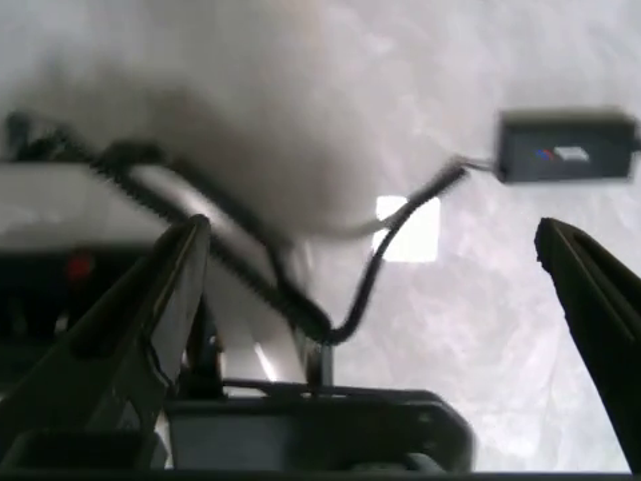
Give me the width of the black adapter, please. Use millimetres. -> Approx. 106 millimetres
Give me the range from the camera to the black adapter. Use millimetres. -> Approx. 645 millimetres
